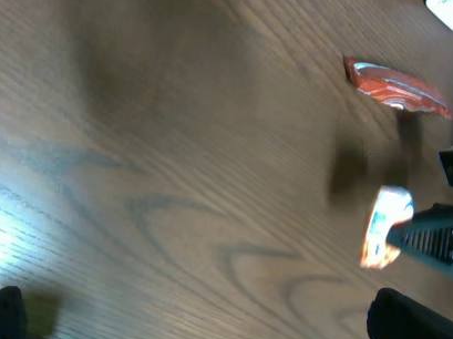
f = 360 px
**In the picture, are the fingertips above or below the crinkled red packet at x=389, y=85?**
below

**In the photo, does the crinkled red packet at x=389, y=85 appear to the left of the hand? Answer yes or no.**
no

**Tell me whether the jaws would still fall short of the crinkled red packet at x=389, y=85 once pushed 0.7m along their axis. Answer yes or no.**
no

